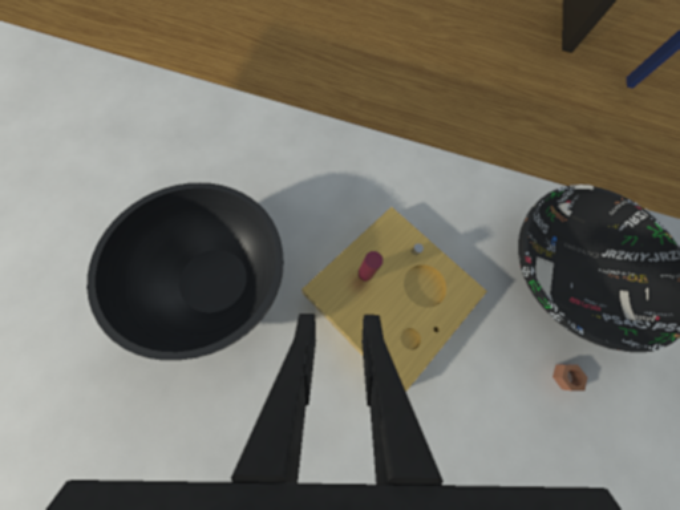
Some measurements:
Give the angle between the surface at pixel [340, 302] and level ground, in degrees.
0
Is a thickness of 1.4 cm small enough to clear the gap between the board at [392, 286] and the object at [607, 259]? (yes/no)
yes
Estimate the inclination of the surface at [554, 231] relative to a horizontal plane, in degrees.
31
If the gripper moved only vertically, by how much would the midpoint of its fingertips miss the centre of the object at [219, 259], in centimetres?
10.6
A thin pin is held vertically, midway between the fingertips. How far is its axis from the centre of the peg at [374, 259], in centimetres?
6.1
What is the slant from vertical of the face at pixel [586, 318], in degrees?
58
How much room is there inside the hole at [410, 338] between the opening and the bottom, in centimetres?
0.7
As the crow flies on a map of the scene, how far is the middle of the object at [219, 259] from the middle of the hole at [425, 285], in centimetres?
17.4
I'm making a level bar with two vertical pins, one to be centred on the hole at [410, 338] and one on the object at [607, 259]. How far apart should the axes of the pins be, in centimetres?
17.2
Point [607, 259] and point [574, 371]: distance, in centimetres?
11.5
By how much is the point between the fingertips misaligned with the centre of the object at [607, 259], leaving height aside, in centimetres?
23.3
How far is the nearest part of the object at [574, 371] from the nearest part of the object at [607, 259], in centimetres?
2.4
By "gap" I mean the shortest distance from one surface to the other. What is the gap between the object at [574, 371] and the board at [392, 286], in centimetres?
8.3
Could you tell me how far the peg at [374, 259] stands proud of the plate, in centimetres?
3.6
